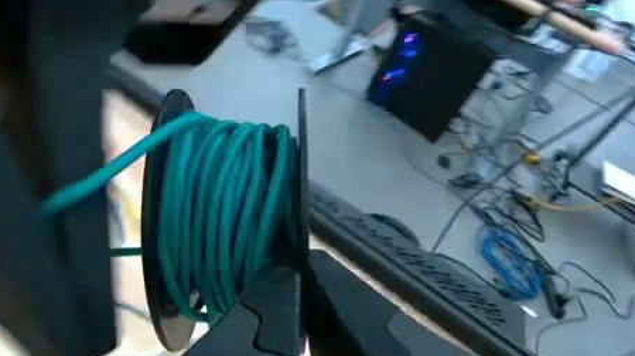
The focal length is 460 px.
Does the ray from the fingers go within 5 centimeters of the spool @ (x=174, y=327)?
yes
